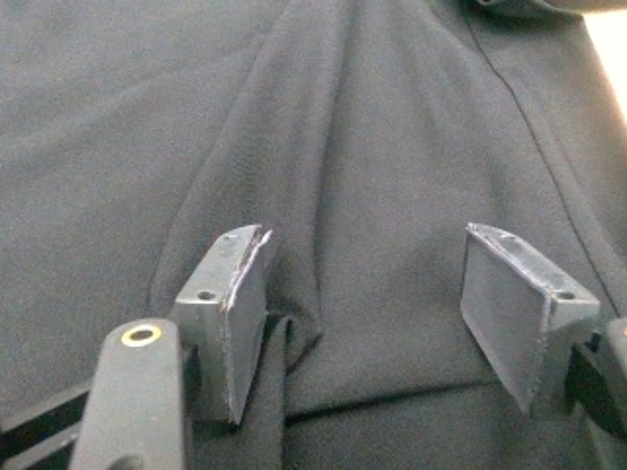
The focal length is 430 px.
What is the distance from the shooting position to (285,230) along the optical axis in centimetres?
11.6

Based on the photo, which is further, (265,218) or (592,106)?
(592,106)

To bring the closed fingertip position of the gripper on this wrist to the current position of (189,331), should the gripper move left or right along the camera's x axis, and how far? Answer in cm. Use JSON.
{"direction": "left", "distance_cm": 3.2}

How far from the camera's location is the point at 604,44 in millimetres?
172

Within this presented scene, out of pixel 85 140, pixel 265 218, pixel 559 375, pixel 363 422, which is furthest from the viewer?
pixel 85 140

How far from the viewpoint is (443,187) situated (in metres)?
0.130

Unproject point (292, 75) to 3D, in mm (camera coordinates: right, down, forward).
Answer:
(-8, -61, 162)

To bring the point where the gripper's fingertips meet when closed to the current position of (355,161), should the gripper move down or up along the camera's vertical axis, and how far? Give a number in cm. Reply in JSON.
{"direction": "up", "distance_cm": 3.1}

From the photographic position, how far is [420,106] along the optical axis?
156 millimetres

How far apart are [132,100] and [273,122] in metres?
0.055

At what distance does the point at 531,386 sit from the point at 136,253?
3.73 inches

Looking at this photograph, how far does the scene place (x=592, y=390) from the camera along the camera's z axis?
64 mm

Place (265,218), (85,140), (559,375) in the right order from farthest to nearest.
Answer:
1. (85,140)
2. (265,218)
3. (559,375)

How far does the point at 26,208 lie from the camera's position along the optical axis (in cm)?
13.3

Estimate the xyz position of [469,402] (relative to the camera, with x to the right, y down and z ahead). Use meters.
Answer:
(0.034, 0.037, 0.092)

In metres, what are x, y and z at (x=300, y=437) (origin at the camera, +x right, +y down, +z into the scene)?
(-0.003, 0.043, 0.090)

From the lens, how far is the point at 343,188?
0.424 feet

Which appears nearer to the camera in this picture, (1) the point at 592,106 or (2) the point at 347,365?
(2) the point at 347,365

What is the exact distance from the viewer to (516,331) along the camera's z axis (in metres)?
0.077

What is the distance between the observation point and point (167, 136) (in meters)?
0.149

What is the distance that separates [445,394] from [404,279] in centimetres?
2.8

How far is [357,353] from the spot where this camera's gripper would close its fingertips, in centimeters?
2.7

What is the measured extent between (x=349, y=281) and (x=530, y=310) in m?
0.044

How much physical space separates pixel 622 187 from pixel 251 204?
0.113 metres

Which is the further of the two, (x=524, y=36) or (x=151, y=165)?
(x=524, y=36)

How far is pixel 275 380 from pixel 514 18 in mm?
178

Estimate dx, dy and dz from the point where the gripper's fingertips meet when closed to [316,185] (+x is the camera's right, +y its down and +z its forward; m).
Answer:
(-0.010, -0.022, 0.013)
